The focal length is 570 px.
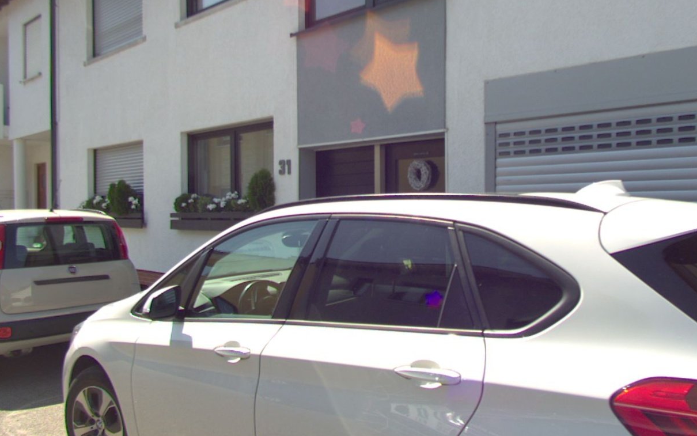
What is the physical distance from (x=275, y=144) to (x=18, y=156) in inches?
502

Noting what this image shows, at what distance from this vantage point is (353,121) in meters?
5.96

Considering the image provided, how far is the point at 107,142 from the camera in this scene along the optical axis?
10221mm

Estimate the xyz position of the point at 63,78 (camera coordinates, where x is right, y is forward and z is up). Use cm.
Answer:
(-554, 1164, 267)

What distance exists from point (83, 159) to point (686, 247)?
1112cm

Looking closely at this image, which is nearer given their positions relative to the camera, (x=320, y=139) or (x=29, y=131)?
(x=320, y=139)

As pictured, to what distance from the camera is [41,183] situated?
1664 cm

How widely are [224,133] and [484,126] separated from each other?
14.2ft

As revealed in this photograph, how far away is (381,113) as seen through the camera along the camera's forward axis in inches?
224

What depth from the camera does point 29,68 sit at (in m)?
13.4

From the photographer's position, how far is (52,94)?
1182 cm

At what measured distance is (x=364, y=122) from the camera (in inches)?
230

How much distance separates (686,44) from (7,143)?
1617 cm

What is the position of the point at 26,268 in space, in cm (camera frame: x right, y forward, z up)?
(-289, 542, -43)

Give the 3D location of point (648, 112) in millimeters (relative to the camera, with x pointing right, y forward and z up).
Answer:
(2143, 3936, 731)

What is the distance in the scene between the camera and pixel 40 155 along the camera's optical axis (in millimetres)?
16337

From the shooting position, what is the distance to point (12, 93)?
16485 mm

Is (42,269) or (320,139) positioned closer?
(42,269)

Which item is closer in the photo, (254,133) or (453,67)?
(453,67)

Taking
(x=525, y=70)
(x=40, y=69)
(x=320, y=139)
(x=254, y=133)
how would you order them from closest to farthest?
(x=525, y=70) < (x=320, y=139) < (x=254, y=133) < (x=40, y=69)

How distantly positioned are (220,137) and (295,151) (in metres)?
2.12

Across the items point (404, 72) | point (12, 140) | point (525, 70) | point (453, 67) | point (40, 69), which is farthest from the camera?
point (12, 140)

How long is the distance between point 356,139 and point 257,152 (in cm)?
250
